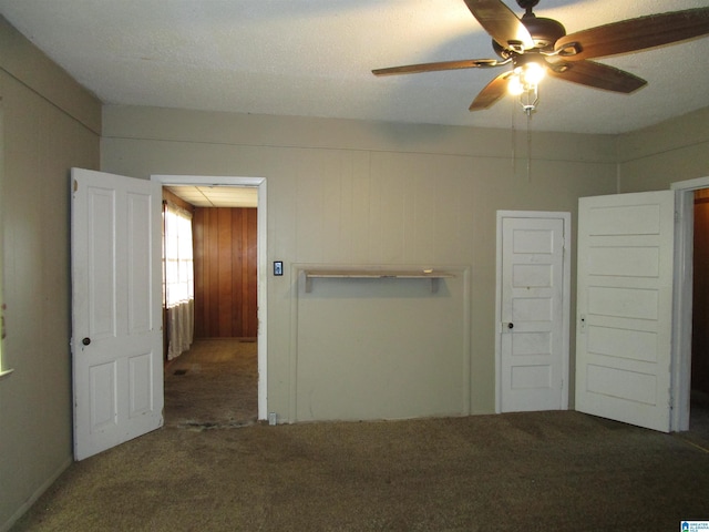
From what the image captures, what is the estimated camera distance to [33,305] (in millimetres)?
2342

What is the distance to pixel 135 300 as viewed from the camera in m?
3.06

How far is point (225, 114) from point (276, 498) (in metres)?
2.87

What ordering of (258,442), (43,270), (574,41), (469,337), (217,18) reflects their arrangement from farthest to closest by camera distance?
(469,337) → (258,442) → (43,270) → (217,18) → (574,41)

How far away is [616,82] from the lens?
6.15 feet

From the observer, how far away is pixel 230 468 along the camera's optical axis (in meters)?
2.73

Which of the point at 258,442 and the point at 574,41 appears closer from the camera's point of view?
the point at 574,41

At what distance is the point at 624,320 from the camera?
3529mm

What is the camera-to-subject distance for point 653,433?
333 cm

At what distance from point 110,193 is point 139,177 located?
0.41 metres

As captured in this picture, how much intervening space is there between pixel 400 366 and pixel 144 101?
303cm

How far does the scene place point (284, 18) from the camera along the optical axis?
203 cm

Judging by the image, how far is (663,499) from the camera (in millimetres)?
2406

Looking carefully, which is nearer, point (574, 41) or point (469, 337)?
point (574, 41)

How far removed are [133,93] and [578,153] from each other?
3.88 meters

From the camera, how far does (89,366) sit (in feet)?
9.16

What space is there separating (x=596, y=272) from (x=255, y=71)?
131 inches

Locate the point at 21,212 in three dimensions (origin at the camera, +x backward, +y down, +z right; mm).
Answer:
(-2229, -298, -1848)

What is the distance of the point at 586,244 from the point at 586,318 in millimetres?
687

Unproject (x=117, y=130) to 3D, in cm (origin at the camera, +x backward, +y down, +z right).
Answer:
(-322, -109, -190)

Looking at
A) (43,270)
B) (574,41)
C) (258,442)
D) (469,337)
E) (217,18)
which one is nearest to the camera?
(574,41)

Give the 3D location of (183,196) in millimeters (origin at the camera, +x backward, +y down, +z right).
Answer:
(-6109, -1053, -2604)

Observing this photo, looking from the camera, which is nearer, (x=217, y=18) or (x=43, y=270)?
(x=217, y=18)
